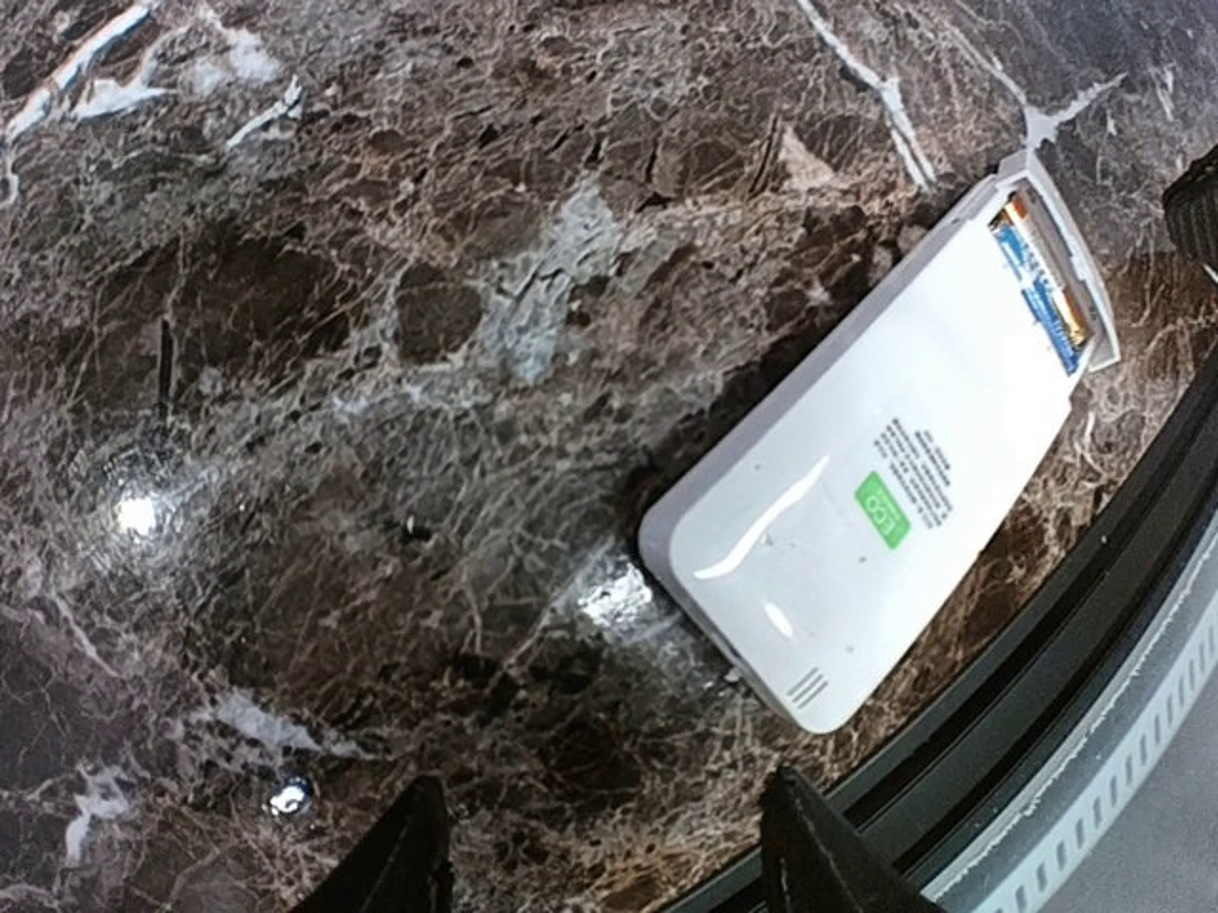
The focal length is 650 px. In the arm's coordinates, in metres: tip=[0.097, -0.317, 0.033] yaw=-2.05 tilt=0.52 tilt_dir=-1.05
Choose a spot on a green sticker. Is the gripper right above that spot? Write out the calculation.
Green sticker: pixel (876, 510)
Spot straight below the gripper: (572, 749)
Error right in the image: about 0.053 m
Error up in the image: about 0.044 m
Image right, in the arm's axes = (cos(yaw), sin(yaw)) = (cos(-2.05), sin(-2.05)) = (-0.461, -0.887)
Image up, in the arm's axes = (-sin(yaw), cos(yaw)) = (0.887, -0.461)
Move = error right * image right + error up * image up = 0.053 * (-0.461, -0.887) + 0.044 * (0.887, -0.461) = (0.015, -0.067) m
New position = tip + move = (0.097, -0.317) + (0.015, -0.067) = (0.112, -0.384) m
Distance to move = sqrt(0.015^2 + (-0.067)^2) = 0.069 m
Lined up (within 0.02 m)? 0.069 >= 0.02, so no
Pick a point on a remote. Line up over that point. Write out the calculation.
Remote: pixel (857, 552)
Spot straight below the gripper: (572, 749)
Error right in the image: about 0.049 m
Error up in the image: about 0.037 m
Image right, in the arm's axes = (cos(yaw), sin(yaw)) = (cos(-2.05), sin(-2.05)) = (-0.461, -0.887)
Image up, in the arm's axes = (-sin(yaw), cos(yaw)) = (0.887, -0.461)
Move = error right * image right + error up * image up = 0.049 * (-0.461, -0.887) + 0.037 * (0.887, -0.461) = (0.010, -0.061) m
New position = tip + move = (0.097, -0.317) + (0.010, -0.061) = (0.107, -0.378) m
Distance to move = sqrt(0.010^2 + (-0.061)^2) = 0.062 m
Lined up before moving (within 0.02 m)? 0.062 >= 0.02, so no
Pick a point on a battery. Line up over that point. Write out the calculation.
Battery: pixel (1051, 290)
Spot straight below the gripper: (572, 749)
Error right in the image: about 0.115 m
Error up in the image: about 0.093 m
Image right, in the arm's axes = (cos(yaw), sin(yaw)) = (cos(-2.05), sin(-2.05)) = (-0.461, -0.887)
Image up, in the arm's axes = (-sin(yaw), cos(yaw)) = (0.887, -0.461)
Move = error right * image right + error up * image up = 0.115 * (-0.461, -0.887) + 0.093 * (0.887, -0.461) = (0.029, -0.145) m
New position = tip + move = (0.097, -0.317) + (0.029, -0.145) = (0.126, -0.462) m
Distance to move = sqrt(0.029^2 + (-0.145)^2) = 0.148 m
Lined up before moving (within 0.02 m)? 0.148 >= 0.02, so no
